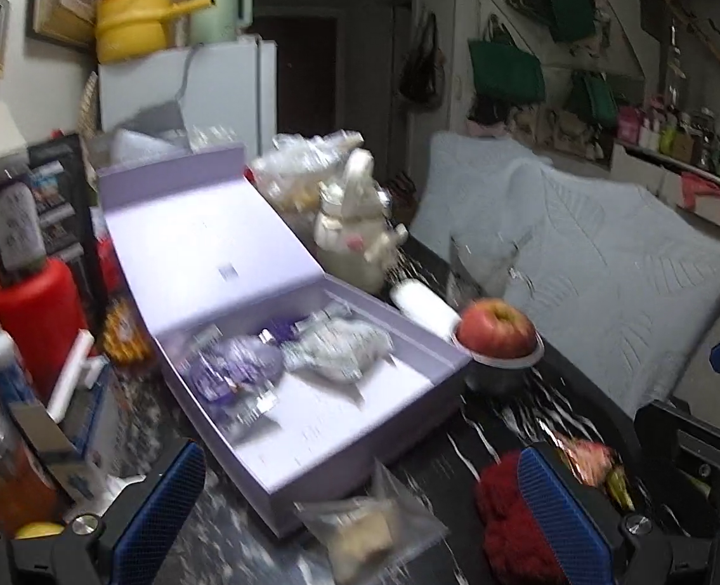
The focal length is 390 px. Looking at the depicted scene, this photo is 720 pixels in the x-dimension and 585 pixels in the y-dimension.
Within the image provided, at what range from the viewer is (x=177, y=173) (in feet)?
1.60

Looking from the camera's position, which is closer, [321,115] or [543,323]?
[543,323]

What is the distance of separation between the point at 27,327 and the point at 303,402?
10.72 inches

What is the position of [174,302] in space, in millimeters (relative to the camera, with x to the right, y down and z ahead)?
(-198, 8, 383)

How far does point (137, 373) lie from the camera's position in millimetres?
378

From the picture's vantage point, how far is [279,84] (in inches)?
134.77

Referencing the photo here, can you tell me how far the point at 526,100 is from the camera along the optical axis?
1.78 meters

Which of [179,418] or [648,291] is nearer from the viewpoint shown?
[179,418]

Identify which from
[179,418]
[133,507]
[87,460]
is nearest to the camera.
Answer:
[133,507]

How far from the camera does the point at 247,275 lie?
442mm

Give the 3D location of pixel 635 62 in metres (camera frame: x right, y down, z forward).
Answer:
(1.857, -1.632, 1.813)

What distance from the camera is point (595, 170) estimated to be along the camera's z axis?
6.351ft

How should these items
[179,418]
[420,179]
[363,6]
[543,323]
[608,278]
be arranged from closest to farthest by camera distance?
[179,418], [608,278], [543,323], [420,179], [363,6]

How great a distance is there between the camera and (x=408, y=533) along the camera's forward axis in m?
0.24

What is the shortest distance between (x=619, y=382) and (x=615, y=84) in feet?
8.03

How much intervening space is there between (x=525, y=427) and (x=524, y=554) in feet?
0.56

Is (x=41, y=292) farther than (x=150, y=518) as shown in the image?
Yes

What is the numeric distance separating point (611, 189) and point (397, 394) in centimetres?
50.7

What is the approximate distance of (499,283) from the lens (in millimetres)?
448

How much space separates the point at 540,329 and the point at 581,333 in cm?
7.6

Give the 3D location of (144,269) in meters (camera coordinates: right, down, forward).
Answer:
(-0.246, -0.031, 0.398)

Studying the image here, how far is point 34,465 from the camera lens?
0.651 ft

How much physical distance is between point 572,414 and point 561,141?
7.876ft
